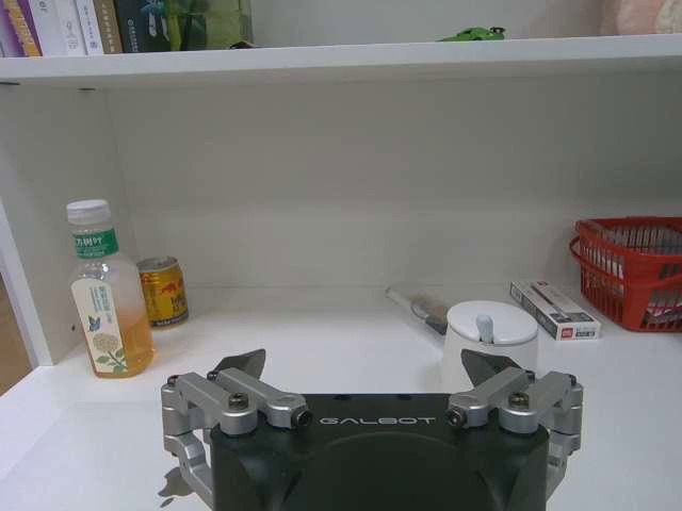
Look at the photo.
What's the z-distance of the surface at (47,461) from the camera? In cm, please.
About 36.4 cm
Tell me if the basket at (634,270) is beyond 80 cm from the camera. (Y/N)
N
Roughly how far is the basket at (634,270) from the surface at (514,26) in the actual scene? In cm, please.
About 36.9 cm
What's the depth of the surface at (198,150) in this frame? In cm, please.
About 65.6 cm
